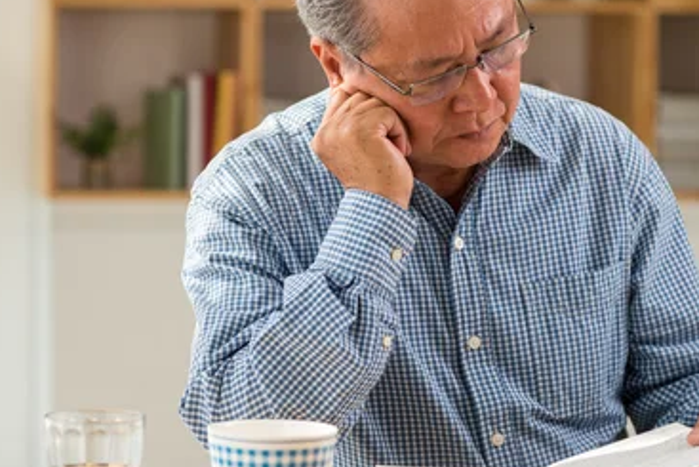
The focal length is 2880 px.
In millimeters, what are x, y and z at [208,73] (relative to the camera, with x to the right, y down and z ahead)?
(-325, -369, 6643)

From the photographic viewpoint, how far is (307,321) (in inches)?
118

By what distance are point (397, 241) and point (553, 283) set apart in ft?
1.27

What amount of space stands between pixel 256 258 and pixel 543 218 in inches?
17.4

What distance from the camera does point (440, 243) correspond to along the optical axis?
345 centimetres

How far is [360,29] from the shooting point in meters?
3.31

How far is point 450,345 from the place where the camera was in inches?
134

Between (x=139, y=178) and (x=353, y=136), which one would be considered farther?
(x=139, y=178)

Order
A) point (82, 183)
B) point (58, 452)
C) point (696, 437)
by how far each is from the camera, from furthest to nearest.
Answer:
1. point (82, 183)
2. point (696, 437)
3. point (58, 452)

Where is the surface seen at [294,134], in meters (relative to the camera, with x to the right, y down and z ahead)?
(-0.07, -0.12, 3.53)

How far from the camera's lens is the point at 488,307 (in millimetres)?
3412

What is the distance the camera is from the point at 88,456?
7.63 feet

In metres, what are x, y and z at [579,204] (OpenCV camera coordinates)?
(0.28, -0.04, 3.55)

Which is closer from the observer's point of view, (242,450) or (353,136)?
(242,450)

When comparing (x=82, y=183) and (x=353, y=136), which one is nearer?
(x=353, y=136)

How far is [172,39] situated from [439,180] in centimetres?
342

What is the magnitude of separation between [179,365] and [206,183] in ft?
9.74

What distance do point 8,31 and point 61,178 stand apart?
1.23 feet

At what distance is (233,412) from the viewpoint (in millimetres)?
3012

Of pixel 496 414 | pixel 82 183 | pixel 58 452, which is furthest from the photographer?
pixel 82 183

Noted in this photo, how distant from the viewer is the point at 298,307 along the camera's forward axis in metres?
3.02

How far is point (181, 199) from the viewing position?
21.1ft

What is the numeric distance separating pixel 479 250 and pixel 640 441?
2.03ft
